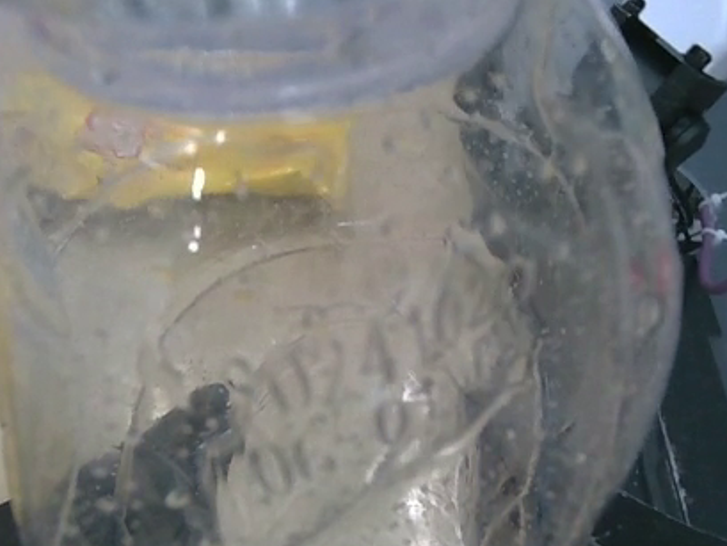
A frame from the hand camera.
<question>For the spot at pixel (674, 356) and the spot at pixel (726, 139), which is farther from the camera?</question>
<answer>the spot at pixel (726, 139)</answer>
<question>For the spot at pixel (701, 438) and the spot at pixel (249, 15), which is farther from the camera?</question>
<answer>the spot at pixel (701, 438)</answer>
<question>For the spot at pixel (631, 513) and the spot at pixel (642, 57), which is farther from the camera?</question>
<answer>the spot at pixel (642, 57)</answer>
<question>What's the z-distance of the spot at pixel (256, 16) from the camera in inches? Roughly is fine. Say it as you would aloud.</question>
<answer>eleven inches</answer>
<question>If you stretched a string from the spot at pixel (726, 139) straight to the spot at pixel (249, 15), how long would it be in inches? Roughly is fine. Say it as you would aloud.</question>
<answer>eighteen inches</answer>
